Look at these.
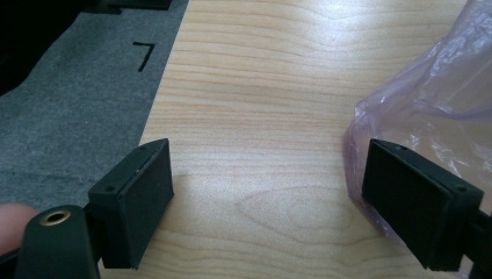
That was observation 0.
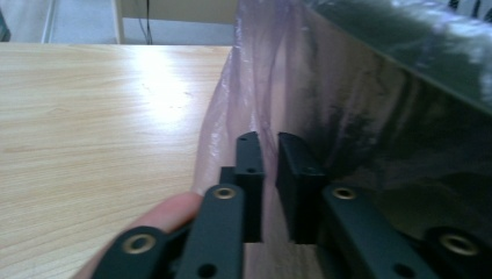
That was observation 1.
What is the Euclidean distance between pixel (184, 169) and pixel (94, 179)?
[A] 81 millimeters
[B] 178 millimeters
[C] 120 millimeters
[A]
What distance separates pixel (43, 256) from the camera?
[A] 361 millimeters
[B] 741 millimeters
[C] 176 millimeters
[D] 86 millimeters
[C]
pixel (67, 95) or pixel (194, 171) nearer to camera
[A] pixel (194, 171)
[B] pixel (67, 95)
[A]
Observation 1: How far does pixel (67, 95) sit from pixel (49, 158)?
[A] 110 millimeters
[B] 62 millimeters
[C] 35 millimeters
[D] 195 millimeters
[A]
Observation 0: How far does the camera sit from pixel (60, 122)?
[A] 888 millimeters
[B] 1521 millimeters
[A]
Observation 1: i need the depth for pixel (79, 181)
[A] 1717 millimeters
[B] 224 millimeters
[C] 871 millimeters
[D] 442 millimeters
[B]
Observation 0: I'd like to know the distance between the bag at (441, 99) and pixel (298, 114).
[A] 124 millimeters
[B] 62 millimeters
[B]
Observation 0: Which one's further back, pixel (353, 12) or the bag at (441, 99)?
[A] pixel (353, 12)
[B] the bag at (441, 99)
[A]
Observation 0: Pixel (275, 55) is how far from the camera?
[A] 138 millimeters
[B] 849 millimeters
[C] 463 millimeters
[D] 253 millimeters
[A]
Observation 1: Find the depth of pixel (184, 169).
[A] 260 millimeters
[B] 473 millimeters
[A]
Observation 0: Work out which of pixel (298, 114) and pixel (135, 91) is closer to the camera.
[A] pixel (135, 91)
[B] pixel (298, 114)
[B]
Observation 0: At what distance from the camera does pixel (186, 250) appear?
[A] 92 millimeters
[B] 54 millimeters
[A]
